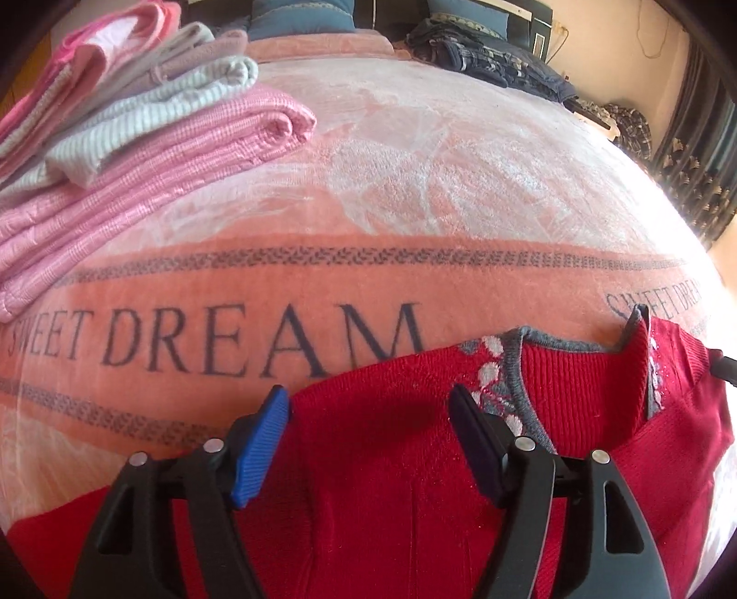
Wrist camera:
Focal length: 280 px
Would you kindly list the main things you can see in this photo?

I can see a bed with a printed cover, a red knitted garment, a stack of folded fabrics, blue pillows, a pile of dark clothes, a patterned curtain and black gripper parts.

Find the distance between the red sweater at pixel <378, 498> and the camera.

101 millimetres.

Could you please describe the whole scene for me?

The view looks across a bed with a peach and white cover, and a red knitted garment with dark grey trim is spread out in front. A stack of folded pink and pale fabrics sits on the left, while blue pillows and a pile of dark clothes lie towards the head of the bed. Black gripper parts reach in from the bottom edge, and a dark patterned curtain hangs on the right.

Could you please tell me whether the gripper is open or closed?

It appears to be open.

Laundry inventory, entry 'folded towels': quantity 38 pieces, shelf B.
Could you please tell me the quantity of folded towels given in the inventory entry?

38 pieces.

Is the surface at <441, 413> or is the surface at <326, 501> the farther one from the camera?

The surface at <441, 413>.

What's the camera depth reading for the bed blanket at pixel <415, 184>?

217 millimetres.

